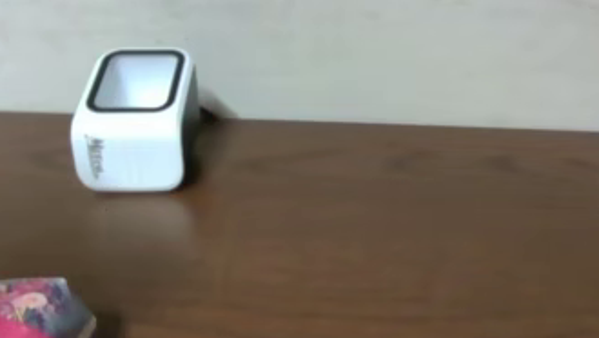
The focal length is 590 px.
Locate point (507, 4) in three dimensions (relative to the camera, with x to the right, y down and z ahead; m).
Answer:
(0.191, -0.150, 0.536)

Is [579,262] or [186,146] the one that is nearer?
[579,262]

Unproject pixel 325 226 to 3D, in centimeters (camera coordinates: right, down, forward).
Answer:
(2.1, 4.3, 43.8)

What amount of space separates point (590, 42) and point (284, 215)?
33.3 centimetres

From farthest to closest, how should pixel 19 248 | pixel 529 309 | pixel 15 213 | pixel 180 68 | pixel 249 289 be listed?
pixel 180 68 → pixel 15 213 → pixel 19 248 → pixel 249 289 → pixel 529 309

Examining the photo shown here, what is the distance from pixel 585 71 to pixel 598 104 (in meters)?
0.038

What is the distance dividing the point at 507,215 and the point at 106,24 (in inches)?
16.69

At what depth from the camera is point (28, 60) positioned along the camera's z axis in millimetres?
639

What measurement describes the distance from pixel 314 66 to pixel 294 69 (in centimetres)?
2.1

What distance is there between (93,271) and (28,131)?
0.895 ft

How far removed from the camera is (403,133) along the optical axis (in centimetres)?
58.1

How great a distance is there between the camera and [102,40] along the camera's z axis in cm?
61.5

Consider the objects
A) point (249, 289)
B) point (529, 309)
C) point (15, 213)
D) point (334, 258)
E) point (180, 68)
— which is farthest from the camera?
point (180, 68)

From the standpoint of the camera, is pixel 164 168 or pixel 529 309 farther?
pixel 164 168

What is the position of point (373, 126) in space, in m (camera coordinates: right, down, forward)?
(0.076, -0.043, 0.601)

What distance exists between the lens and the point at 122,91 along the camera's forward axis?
0.513m

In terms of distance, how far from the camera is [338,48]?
579 millimetres

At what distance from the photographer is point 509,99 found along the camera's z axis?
574 millimetres

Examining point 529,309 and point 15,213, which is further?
point 15,213

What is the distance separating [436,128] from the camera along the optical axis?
59.1cm

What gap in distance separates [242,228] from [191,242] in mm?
38

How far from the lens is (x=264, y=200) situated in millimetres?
476

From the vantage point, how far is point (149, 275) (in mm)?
397
